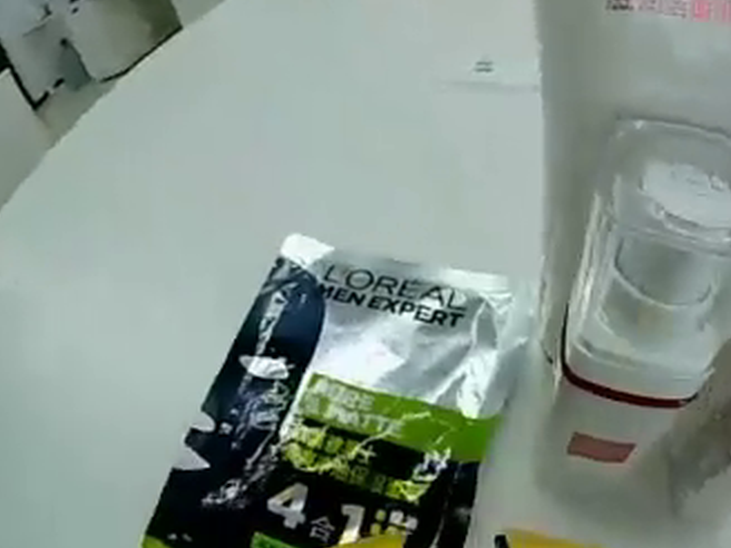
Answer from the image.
**Question:** Can you measure point (368, 257) to point (288, 373) in cm?
**Answer:** 6.8 cm

**Question:** For point (288, 373) and point (368, 257), which is farther from the camera?
**Answer:** point (368, 257)

**Question:** Report the point-to-point distance between point (346, 174) and point (163, 413). [cm]
**Answer:** 16.0 cm

**Question:** Work out whether point (170, 3) or point (344, 246) is the more distant one.
**Answer:** point (170, 3)

**Question:** I'm trying to figure out how much farther back point (346, 174) is than point (163, 413). Any idea in cm?
**Answer:** 7.3 cm

